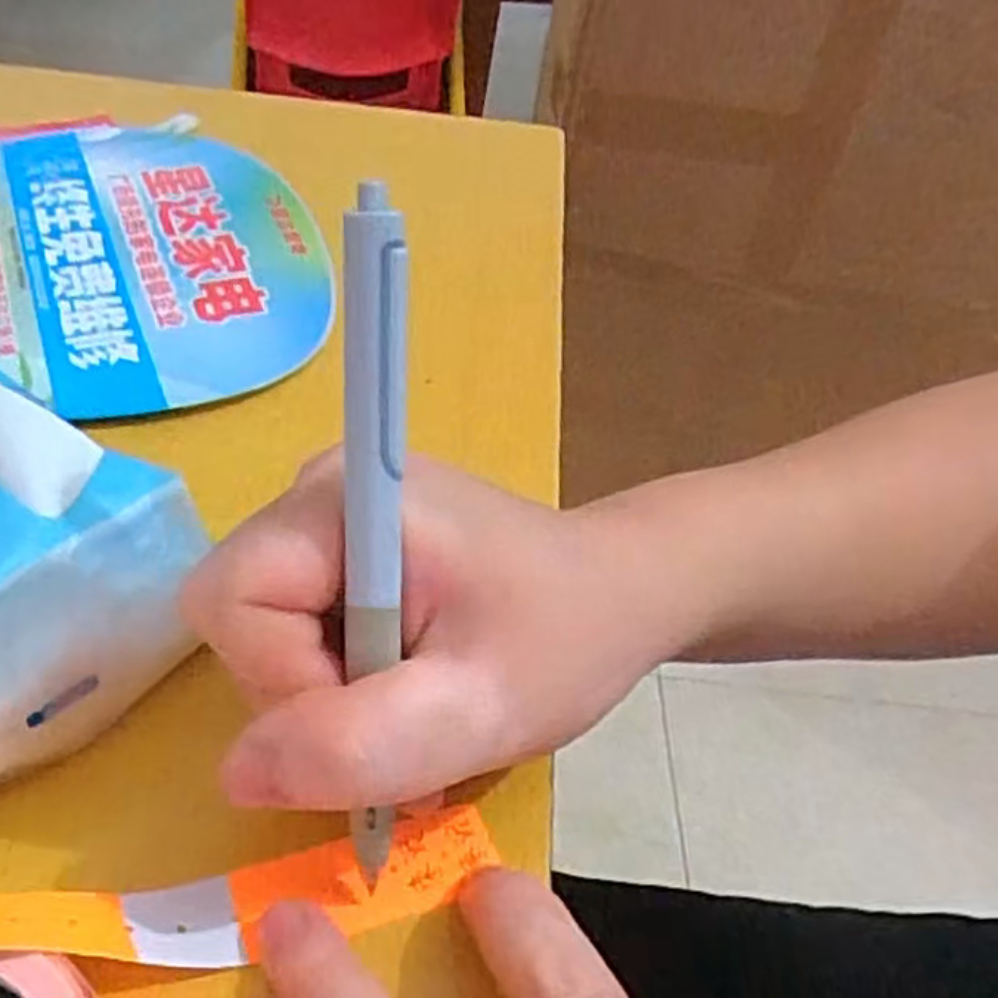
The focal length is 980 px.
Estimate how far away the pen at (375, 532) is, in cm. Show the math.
Edge pixels: (375, 181), (375, 879)
True span parallel to the image plane ≈ 13.6 cm
Span in pixels = 879 - 181 = 698 px
Depth = focal length * true span / span in pixels = 980 * 13.6 / 698 = 19.1 cm
